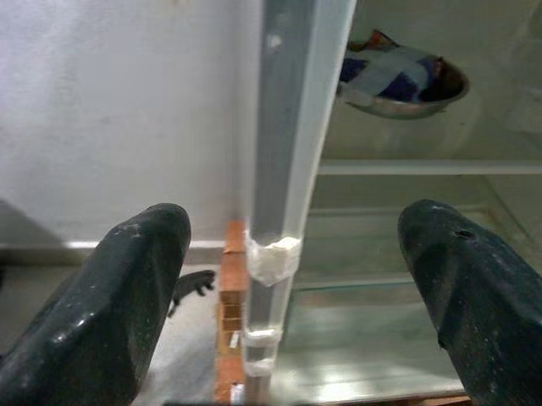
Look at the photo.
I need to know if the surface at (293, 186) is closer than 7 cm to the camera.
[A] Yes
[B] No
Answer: B
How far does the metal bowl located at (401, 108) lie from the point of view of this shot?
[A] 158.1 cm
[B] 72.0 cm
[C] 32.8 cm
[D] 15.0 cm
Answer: C
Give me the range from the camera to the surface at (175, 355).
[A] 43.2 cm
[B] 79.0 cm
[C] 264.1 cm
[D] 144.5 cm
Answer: B
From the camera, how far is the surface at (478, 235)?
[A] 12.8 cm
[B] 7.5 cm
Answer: B
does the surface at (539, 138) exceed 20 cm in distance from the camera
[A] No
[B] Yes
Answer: B
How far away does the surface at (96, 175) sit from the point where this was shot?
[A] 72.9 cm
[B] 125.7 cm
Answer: A
